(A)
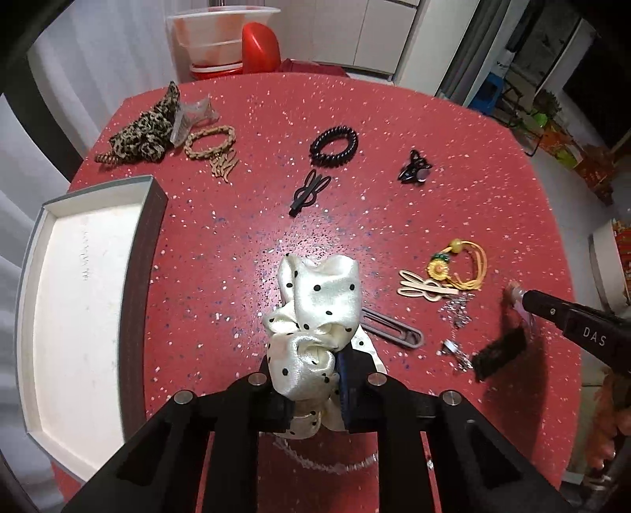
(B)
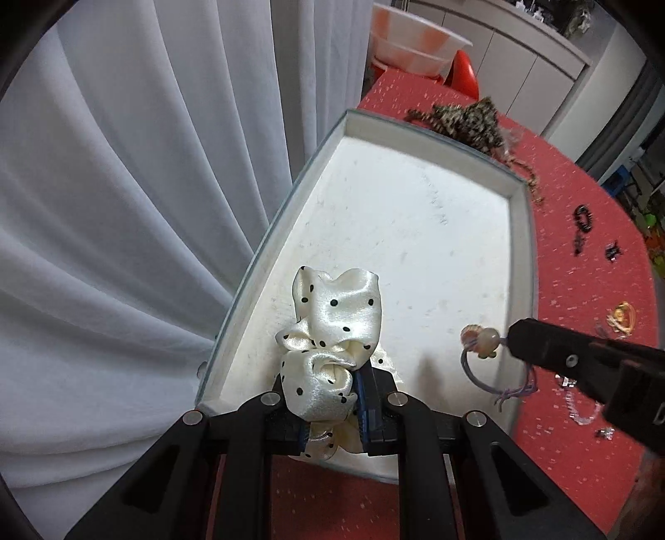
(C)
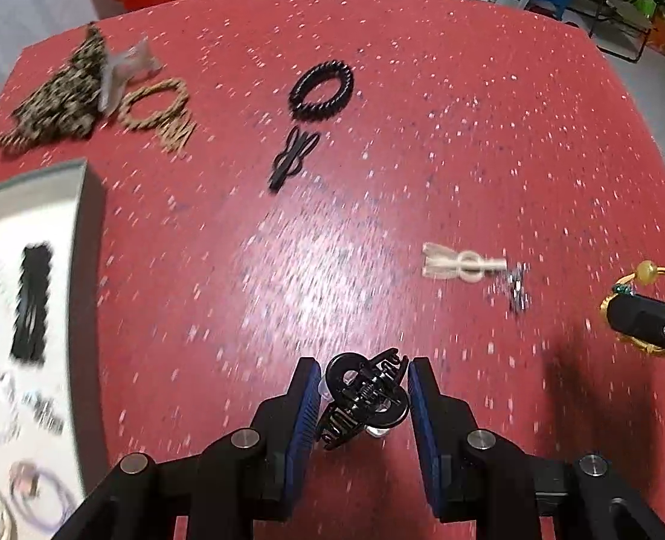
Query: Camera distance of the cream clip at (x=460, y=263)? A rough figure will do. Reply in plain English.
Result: The z-distance from the camera to the cream clip at (x=460, y=263) is 23 centimetres.
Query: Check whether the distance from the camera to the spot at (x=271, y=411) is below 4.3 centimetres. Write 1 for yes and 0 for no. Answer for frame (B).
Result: 0
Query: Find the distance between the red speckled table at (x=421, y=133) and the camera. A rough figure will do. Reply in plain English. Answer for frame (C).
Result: The red speckled table at (x=421, y=133) is at a depth of 26 centimetres.
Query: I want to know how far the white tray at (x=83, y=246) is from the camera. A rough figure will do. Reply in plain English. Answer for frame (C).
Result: Relative to the camera, the white tray at (x=83, y=246) sits at a depth of 19 centimetres.
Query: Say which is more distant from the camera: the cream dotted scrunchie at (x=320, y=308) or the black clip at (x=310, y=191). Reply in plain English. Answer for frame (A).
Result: Of the two, the cream dotted scrunchie at (x=320, y=308) and the black clip at (x=310, y=191), the farther is the black clip.
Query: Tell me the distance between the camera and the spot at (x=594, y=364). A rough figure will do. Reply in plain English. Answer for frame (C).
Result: The z-distance from the camera to the spot at (x=594, y=364) is 21 centimetres.
